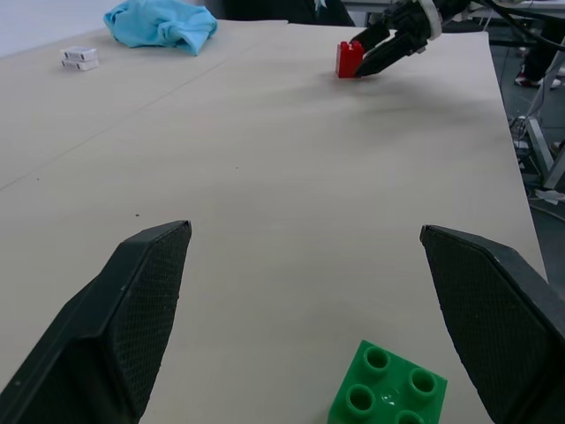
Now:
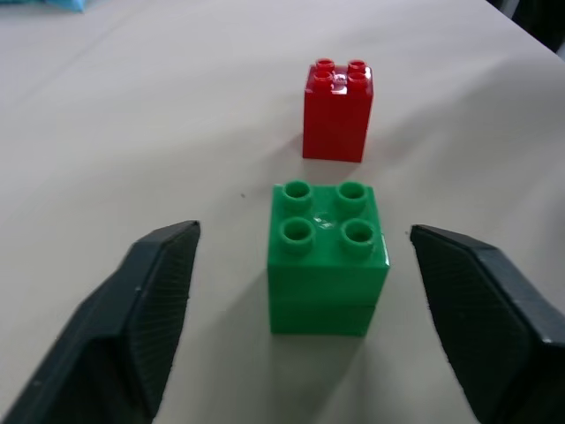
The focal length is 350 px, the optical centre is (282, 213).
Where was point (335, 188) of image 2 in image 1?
moved
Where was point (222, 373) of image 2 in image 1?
[221, 223]
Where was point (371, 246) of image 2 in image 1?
moved
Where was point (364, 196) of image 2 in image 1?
moved
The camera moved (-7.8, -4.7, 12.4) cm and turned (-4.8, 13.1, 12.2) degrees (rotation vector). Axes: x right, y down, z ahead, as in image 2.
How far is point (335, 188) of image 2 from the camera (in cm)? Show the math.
Same point in image 1: it moved, so can't triangulate
Estimated depth ≈ 10.3 cm
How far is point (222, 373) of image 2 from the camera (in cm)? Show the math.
Same point in image 1: (221, 223)
Lens distortion: small
Corrected for the turn = (221, 223) rotated by (4.8, -13.1, -12.2) degrees = (135, 216)
Parallax in y = 216 - 373 = -157 px
Pixels from centre = 216 - 213 = 3 px
Depth = (focal length * move down - pixels from centre * move ahead) / parallax = (350 * (-4.7) - 3 * 12.4) / (-157) = (-1645 - 37.2) / (-157) = -1682.2 / (-157) = 10.7 cm
